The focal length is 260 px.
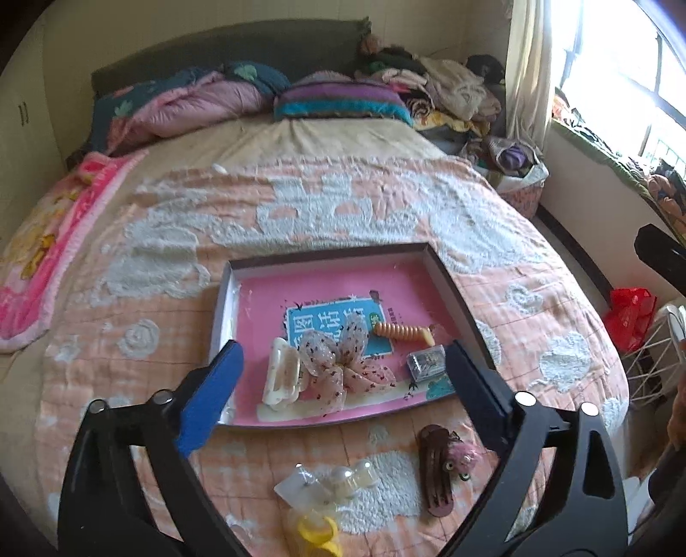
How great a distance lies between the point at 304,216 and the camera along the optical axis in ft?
1.587

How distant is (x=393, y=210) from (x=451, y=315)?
0.855 ft

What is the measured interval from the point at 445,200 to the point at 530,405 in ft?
1.887

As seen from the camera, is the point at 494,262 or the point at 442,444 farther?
the point at 494,262

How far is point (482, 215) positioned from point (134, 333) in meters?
0.696

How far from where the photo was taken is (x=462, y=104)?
1268mm

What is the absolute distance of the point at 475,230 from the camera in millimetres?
488

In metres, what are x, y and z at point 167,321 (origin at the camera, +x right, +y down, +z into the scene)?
(-0.243, 0.068, 0.305)

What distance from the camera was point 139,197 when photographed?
519mm

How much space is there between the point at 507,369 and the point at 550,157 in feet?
5.679

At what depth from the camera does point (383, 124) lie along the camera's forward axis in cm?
96.2

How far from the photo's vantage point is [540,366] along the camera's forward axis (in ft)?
0.933

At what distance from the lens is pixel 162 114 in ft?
2.590

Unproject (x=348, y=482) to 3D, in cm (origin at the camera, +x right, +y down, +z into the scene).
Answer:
(0.5, 18.7, 18.1)

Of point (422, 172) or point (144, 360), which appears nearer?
point (144, 360)

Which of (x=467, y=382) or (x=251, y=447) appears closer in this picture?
(x=467, y=382)

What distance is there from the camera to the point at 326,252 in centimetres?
37.4

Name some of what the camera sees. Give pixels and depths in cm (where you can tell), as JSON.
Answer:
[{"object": "sheer spotted bow", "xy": [343, 369], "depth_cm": 26.3}, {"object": "pink pompom", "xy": [464, 454], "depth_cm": 19.8}, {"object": "shallow pink-lined box", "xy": [454, 296], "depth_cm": 33.2}, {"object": "red bag", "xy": [630, 316]}, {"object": "small clear case", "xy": [427, 362]}, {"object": "orange spiral hair tie", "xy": [403, 332]}]
